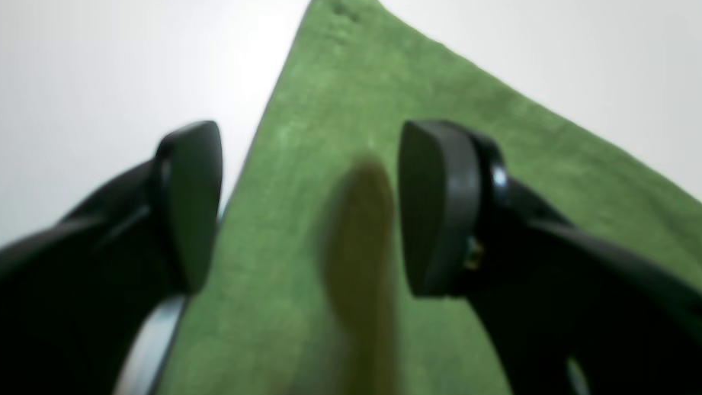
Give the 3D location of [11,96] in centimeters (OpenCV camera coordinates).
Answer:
(-10.3, -3.0, 11.4)

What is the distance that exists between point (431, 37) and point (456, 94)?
0.076 feet

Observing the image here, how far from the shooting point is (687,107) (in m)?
0.195

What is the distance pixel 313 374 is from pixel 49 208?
0.315 ft

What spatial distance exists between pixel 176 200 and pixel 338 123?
7.5cm

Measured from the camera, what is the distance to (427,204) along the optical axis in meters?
0.091

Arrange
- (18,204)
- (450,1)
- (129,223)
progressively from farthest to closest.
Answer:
(450,1) → (18,204) → (129,223)

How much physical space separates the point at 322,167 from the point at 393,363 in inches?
2.79

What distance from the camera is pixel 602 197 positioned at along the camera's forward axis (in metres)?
0.179

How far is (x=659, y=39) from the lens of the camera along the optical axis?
192 millimetres

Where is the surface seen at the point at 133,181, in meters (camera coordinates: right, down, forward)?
(-0.043, -0.003, 0.078)

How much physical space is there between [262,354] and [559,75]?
0.513 feet

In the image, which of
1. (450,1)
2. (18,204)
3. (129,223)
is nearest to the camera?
(129,223)

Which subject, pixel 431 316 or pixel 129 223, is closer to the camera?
pixel 129 223

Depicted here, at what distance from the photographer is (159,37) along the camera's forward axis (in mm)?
128

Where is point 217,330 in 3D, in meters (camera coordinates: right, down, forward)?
(-0.041, 0.041, 0.127)

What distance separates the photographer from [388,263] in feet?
0.479

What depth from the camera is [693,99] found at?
197mm

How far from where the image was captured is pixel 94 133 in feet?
0.397

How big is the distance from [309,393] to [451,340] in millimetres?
53

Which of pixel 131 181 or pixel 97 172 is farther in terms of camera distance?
pixel 97 172

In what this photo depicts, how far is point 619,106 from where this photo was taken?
183 millimetres

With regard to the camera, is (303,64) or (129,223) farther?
(303,64)
